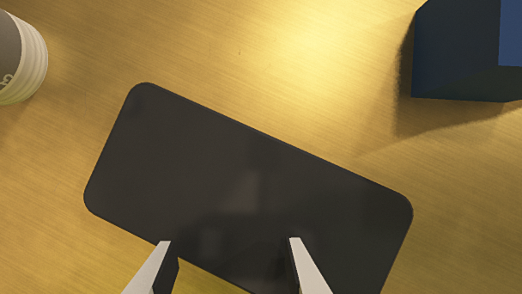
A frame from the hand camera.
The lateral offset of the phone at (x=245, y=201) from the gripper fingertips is 7 mm to the right.
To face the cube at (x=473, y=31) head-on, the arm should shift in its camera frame up.
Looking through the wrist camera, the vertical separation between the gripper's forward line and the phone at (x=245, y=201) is 19 mm up.
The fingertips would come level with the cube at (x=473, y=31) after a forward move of 7 mm.
